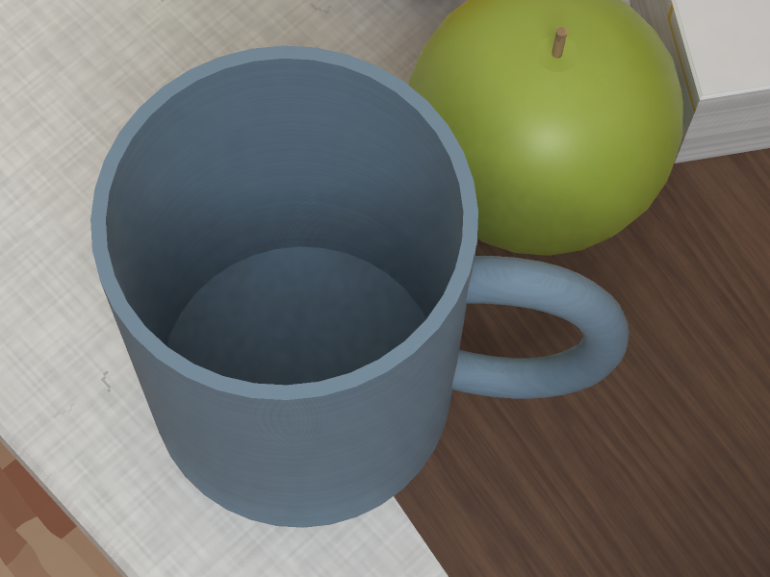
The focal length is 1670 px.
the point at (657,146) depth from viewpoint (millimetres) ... 401
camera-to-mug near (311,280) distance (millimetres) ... 435
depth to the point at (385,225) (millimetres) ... 408
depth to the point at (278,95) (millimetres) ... 360
